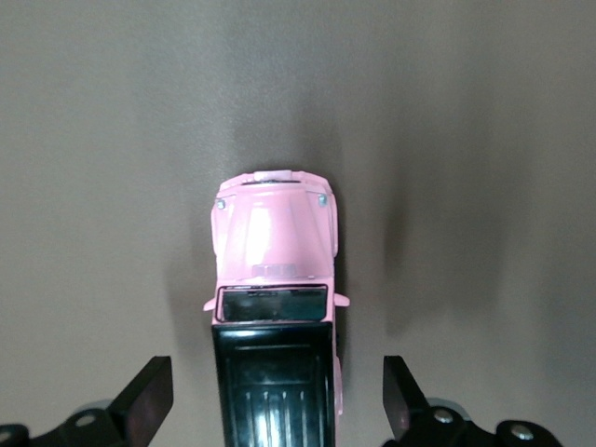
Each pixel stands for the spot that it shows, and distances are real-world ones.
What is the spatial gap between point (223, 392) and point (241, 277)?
41mm

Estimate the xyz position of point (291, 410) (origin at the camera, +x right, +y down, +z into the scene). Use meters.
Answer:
(-0.004, 0.066, 0.129)

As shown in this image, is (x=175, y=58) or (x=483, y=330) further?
(x=483, y=330)

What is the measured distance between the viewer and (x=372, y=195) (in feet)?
0.530

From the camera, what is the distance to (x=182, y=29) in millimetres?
150

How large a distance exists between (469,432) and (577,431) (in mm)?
132

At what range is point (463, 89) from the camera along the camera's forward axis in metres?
0.151

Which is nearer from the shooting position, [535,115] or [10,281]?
[535,115]

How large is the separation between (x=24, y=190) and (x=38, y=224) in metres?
0.017

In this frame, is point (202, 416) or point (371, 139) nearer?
point (371, 139)

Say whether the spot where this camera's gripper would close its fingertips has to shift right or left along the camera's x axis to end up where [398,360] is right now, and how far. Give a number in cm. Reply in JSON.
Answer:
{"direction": "right", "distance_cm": 4.9}

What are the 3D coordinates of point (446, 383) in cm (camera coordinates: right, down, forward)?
(7.3, 7.8, 18.0)

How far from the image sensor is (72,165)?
16.4cm

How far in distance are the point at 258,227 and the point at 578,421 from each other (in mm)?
190

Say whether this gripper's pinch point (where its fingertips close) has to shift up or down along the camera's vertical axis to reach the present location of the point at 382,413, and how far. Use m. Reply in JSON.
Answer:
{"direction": "down", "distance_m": 0.034}

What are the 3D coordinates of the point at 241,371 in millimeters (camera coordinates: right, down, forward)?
(-21, 50, 126)

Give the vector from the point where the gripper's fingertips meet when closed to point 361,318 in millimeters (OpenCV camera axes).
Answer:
(40, -19, 10)

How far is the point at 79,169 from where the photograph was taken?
0.164 meters

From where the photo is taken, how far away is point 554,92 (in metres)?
0.150

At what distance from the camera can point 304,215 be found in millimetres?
133

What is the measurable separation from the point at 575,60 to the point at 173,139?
0.172 meters

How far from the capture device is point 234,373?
4.98 inches

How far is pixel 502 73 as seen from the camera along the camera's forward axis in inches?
5.86

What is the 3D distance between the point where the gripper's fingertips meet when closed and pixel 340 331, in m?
0.034

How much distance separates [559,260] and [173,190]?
0.180m
